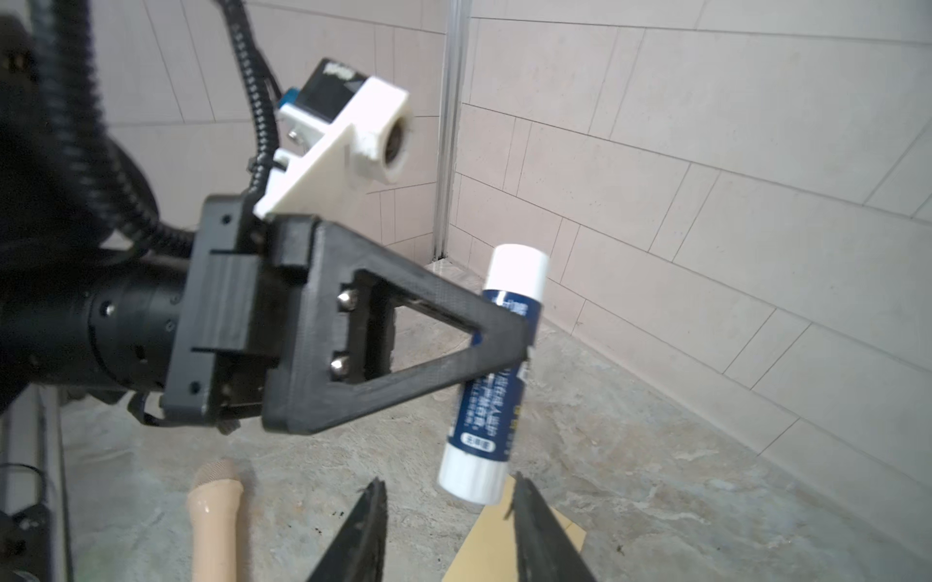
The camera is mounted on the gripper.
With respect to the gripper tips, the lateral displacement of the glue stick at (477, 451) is 0.01 m to the right.
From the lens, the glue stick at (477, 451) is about 0.12 m away.
